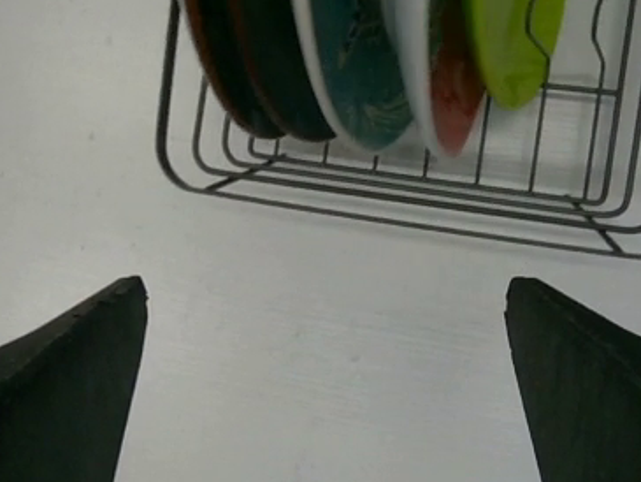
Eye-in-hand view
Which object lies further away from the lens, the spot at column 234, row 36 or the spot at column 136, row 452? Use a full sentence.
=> Between the spot at column 234, row 36 and the spot at column 136, row 452, the object deeper in the scene is the spot at column 136, row 452.
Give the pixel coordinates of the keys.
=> I don't see the keys anywhere in the frame.
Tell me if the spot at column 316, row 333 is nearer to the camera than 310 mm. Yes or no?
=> No.
